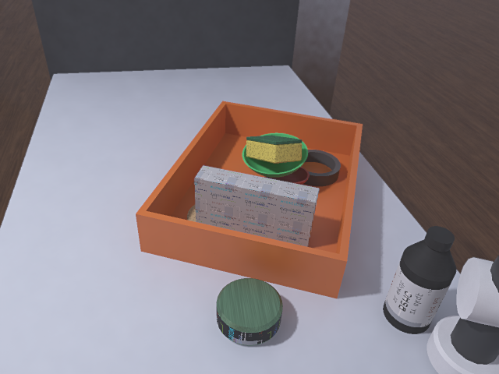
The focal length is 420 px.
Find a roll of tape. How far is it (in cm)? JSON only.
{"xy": [326, 161], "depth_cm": 85.7}
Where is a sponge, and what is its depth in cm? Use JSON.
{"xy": [274, 149], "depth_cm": 69.3}
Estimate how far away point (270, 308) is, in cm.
53.0
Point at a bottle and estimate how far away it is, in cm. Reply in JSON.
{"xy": [421, 282], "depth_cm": 49.9}
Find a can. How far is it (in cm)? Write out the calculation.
Pixel: (249, 311)
Opposite edges: (249, 278), (249, 344)
Size in pixels = 344 - 278 = 66 px
True size ≈ 8.5 cm
Depth = focal length × true size / size in pixels = 420 × 8.5 / 66 = 54.1 cm
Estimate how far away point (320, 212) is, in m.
0.740
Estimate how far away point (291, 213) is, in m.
0.631
